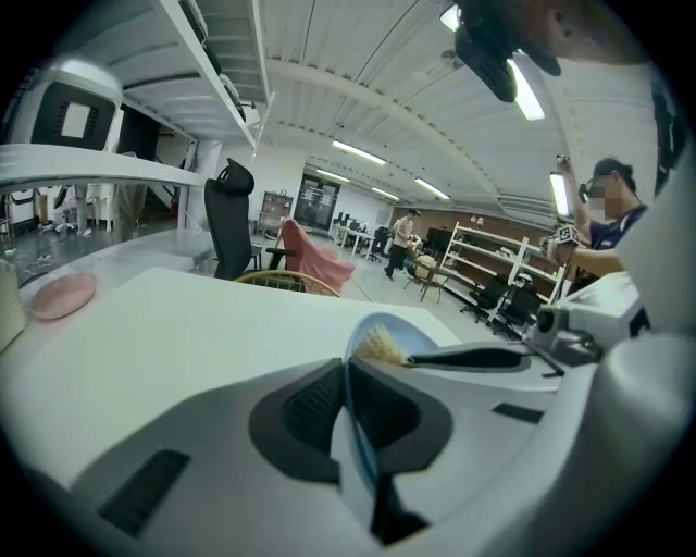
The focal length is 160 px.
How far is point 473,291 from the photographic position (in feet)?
10.76

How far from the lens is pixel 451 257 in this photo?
4.30 m

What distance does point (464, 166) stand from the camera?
241.7 cm

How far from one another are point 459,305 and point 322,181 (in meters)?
5.42

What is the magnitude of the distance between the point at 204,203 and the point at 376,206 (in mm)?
5617

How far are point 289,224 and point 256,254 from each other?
696 mm

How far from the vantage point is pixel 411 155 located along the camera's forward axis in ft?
10.02

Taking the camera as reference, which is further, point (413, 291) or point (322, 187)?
point (322, 187)

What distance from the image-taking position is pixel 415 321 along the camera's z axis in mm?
427

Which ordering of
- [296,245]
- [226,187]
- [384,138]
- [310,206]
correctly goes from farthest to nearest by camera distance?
[310,206] → [384,138] → [296,245] → [226,187]

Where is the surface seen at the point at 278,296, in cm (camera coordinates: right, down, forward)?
(-15.6, 4.3, 36.1)

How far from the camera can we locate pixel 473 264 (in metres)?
3.65

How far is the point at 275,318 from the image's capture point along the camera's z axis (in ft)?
0.96

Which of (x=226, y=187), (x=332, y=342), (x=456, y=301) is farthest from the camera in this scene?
(x=456, y=301)

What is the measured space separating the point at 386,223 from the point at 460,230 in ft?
8.09

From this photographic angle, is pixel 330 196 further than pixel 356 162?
Yes

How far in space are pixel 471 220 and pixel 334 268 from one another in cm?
447.2

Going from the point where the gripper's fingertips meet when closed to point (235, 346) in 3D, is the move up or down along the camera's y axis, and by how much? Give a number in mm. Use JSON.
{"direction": "down", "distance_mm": 49}

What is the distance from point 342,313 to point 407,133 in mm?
3554

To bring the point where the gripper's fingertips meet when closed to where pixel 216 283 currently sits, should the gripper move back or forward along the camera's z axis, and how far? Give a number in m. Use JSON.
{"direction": "forward", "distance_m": 0.217}

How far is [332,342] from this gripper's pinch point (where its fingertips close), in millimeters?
185

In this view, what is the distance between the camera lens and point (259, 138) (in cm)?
108.6

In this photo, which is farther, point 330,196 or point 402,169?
point 330,196

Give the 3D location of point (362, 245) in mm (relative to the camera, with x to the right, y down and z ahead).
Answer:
(560, -1139, 5567)

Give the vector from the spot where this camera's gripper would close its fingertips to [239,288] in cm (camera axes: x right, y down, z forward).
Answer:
(-25.4, -2.9, 22.8)

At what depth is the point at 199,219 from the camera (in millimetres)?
1257

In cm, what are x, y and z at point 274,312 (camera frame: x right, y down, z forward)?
(-14.3, 6.9, 30.7)
